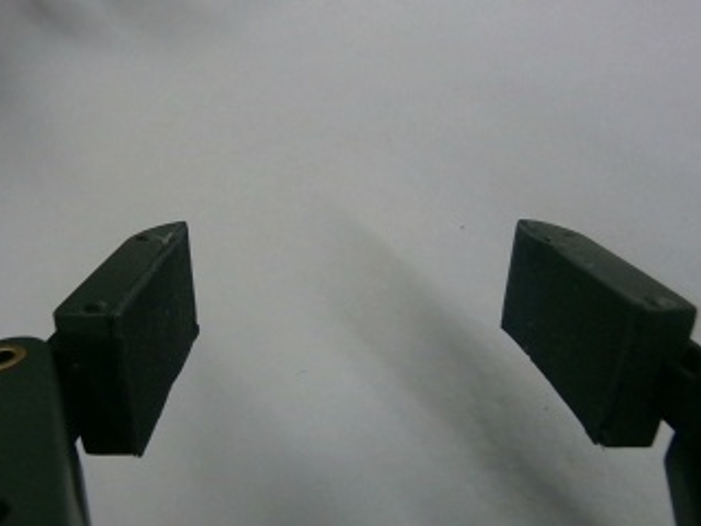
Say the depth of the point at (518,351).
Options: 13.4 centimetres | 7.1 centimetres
13.4 centimetres

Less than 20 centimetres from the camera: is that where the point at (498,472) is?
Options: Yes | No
Yes

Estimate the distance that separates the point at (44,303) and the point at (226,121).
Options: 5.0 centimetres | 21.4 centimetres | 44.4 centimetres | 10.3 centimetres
10.3 centimetres

